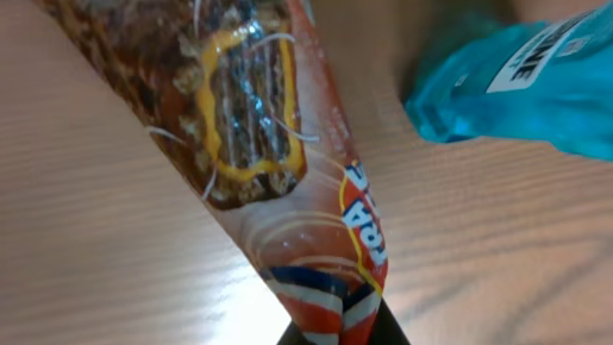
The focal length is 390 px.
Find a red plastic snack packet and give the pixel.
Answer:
[266, 117]

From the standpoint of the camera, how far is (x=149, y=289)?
19.5 centimetres

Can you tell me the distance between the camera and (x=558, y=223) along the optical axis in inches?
8.36

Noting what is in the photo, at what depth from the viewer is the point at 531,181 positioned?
0.208 metres

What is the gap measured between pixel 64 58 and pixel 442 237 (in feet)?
0.664

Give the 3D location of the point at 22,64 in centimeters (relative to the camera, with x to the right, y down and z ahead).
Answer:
(-12.4, -4.7, 17.8)

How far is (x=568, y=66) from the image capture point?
0.319 feet

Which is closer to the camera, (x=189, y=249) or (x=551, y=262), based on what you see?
(x=189, y=249)

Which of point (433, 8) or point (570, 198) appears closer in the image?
point (433, 8)

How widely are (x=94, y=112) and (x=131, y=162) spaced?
2.7 centimetres

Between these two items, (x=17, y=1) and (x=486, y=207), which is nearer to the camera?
(x=17, y=1)

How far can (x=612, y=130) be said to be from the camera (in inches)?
3.50

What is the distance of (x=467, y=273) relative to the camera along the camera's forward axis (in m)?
0.211

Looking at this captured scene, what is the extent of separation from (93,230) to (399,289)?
157mm

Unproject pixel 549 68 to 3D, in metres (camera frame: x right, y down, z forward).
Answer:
(0.069, -0.030, 0.104)

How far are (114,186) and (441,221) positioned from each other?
16.5 centimetres

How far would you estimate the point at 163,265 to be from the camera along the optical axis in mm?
194

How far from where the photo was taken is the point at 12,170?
0.600 ft
